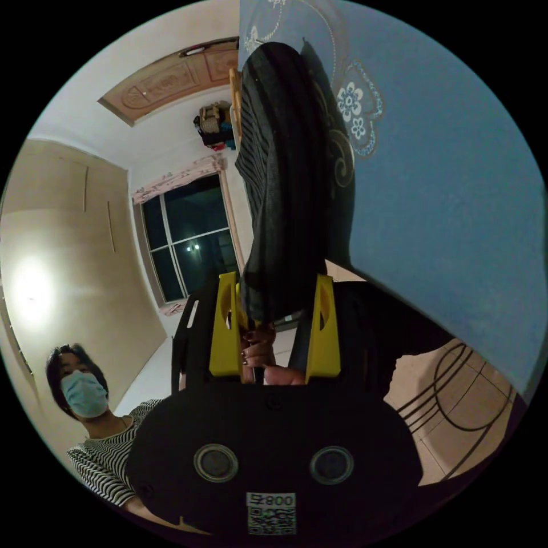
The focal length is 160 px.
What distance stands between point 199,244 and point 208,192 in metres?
1.164

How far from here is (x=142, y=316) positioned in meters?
2.796

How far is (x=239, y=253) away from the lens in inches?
124.11

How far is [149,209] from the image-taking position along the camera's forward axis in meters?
2.896

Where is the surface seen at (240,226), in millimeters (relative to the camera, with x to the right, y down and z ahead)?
(-684, -1026, 3002)

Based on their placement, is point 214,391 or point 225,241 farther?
point 225,241

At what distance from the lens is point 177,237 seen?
3190 millimetres

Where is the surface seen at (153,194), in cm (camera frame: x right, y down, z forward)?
(-266.5, -183.3, 262.0)

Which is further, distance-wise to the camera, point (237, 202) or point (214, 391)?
point (237, 202)

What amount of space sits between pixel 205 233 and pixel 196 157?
166.3 cm

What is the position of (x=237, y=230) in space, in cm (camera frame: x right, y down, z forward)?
(-74.3, -94.1, 302.4)

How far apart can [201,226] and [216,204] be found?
57.5 centimetres

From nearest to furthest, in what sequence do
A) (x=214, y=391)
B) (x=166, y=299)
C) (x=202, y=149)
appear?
(x=214, y=391), (x=202, y=149), (x=166, y=299)

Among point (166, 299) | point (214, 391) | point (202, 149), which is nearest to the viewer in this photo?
point (214, 391)

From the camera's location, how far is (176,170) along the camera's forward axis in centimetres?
247.0

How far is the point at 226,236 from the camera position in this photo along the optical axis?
10.816 feet

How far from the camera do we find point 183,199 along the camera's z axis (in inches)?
115.66

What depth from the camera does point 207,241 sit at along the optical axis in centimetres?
329.4

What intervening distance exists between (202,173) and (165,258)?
209.9 centimetres

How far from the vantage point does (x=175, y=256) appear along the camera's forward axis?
3.302 metres

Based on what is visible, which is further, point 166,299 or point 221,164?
point 166,299

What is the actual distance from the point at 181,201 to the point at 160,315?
2.757 m

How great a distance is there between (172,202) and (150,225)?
776 mm
